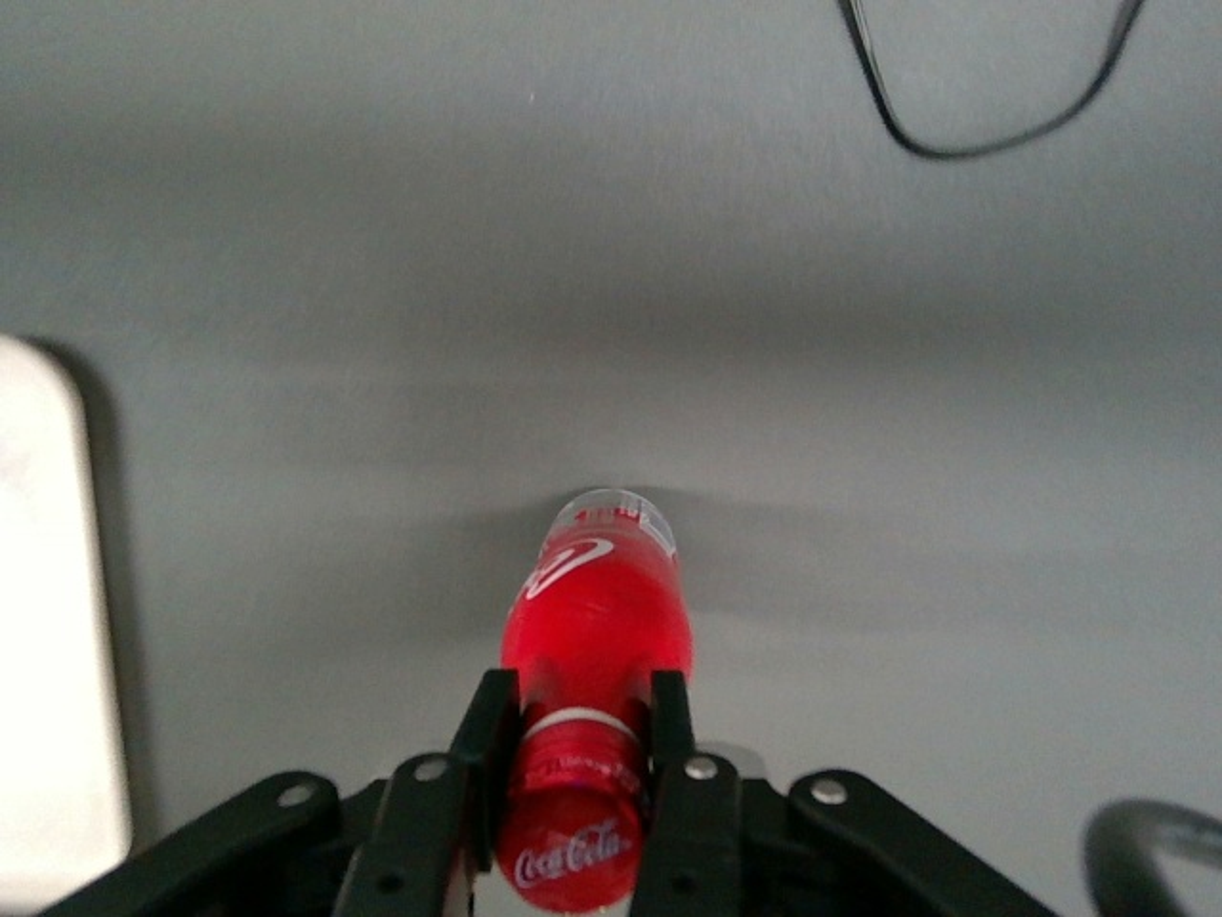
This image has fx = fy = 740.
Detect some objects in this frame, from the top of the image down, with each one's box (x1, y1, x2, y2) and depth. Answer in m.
1. white rectangular object: [0, 336, 132, 913]; 0.341 m
2. thin black cable: [1085, 800, 1222, 917]; 0.341 m

